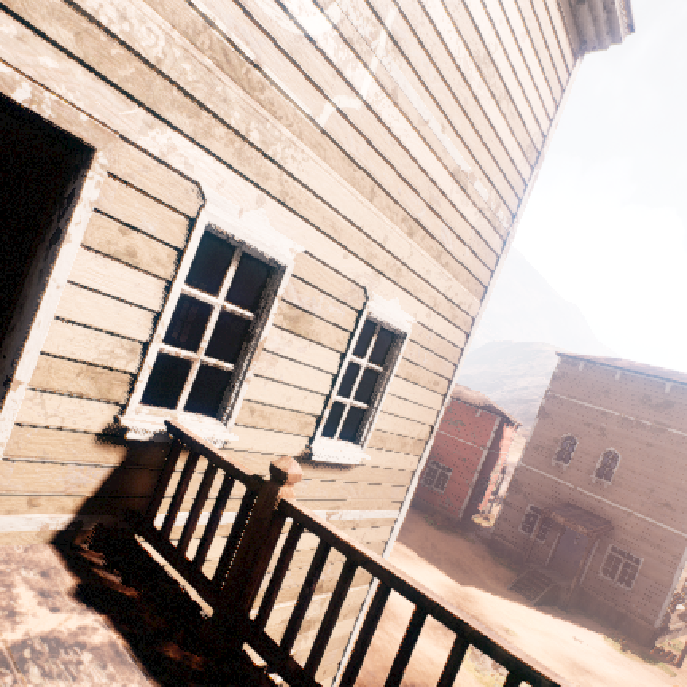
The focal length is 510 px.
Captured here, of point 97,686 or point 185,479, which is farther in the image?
point 185,479

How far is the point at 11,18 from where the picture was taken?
92.6 inches

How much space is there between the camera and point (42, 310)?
2.62 m

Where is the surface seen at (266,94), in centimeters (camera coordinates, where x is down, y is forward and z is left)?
(-166, 350, 53)

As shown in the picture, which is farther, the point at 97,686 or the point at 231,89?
the point at 231,89

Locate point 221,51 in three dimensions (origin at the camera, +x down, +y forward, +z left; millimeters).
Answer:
(-1775, 3181, 753)

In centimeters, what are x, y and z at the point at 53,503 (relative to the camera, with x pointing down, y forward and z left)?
(100, 305, 182)

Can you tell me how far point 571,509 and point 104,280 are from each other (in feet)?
83.3

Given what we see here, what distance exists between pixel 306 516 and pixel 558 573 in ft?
84.5

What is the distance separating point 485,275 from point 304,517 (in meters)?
4.88

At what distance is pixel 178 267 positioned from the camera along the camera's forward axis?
3.27 metres

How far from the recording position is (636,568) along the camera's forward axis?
73.1 ft

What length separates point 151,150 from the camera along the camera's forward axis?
117 inches

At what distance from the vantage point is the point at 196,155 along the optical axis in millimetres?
3213

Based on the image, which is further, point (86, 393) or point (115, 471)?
point (115, 471)

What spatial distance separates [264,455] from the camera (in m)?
4.41

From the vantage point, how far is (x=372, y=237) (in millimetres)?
4727

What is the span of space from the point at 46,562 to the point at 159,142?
8.44 ft

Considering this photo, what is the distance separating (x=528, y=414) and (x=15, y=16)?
71.6 metres

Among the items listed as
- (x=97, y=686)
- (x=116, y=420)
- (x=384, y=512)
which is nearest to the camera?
(x=97, y=686)

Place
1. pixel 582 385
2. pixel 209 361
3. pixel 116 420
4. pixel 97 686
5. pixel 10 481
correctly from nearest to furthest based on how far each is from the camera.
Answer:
1. pixel 97 686
2. pixel 10 481
3. pixel 116 420
4. pixel 209 361
5. pixel 582 385

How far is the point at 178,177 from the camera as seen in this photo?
10.4 ft

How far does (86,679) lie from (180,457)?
5.56 ft
